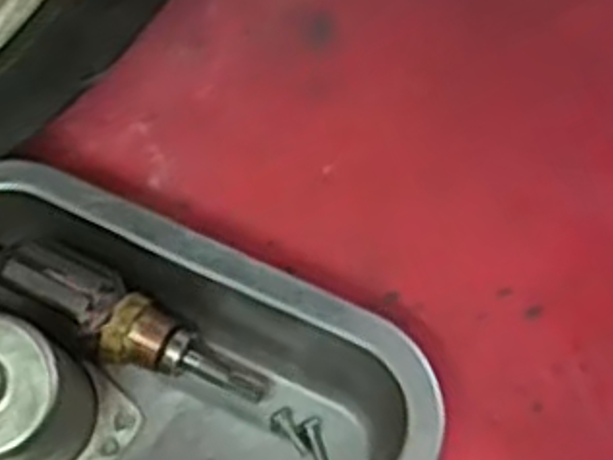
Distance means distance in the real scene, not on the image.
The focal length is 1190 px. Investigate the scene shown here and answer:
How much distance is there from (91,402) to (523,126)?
0.671 ft

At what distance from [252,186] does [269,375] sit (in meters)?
0.08

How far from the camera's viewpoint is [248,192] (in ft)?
1.59

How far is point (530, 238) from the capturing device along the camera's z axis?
0.47 m

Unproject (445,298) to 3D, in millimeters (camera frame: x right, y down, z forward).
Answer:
(55, 27, 468)

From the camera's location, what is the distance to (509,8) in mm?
508

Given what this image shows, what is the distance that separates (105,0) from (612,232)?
0.707ft

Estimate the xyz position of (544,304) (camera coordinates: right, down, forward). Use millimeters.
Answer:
(93, 29, 464)

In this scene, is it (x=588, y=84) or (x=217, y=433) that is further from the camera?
(x=588, y=84)

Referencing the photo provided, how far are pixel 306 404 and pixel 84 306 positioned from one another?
0.09 m

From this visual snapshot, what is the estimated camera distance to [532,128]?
0.49 metres

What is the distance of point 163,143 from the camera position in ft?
1.63

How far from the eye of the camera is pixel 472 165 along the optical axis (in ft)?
1.59

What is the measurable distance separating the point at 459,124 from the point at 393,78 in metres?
0.03

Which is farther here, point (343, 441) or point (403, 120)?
point (403, 120)

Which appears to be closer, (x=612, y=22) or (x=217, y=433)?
(x=217, y=433)

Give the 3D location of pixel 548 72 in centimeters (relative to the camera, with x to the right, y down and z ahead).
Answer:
(10.1, -6.6, 49.7)

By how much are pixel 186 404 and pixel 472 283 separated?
12.1 centimetres

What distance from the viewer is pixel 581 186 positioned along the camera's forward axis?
47.9cm

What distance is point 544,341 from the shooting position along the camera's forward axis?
46.0cm

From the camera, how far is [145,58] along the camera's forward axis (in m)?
0.52
